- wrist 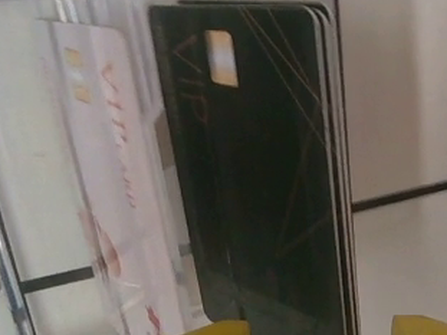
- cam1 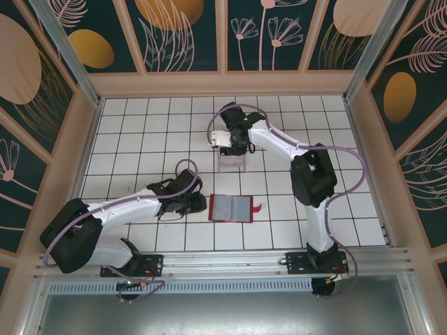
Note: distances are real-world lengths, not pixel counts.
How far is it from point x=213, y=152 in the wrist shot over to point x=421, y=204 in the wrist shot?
About 9 cm.
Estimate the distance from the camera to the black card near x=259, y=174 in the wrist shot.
About 12 cm.
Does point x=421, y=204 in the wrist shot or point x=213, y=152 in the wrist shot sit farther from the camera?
Point x=421, y=204 in the wrist shot.
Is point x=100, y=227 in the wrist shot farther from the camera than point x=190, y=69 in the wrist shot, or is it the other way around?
Point x=100, y=227 in the wrist shot.
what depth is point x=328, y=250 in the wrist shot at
About 11 cm.
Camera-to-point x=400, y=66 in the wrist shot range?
About 17 cm.
